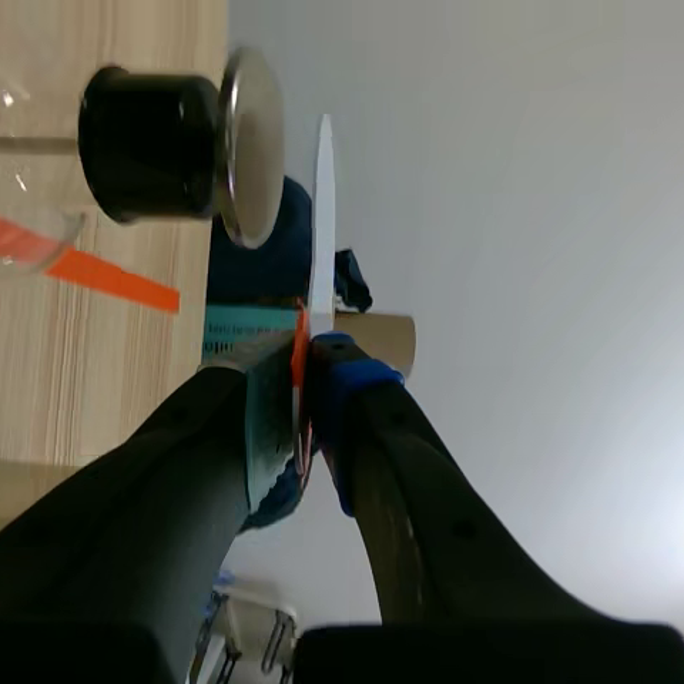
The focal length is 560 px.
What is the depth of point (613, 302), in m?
1.105
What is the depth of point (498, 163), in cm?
97.8
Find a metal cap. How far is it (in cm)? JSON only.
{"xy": [251, 144], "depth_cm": 13.0}
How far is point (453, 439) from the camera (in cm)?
139.8
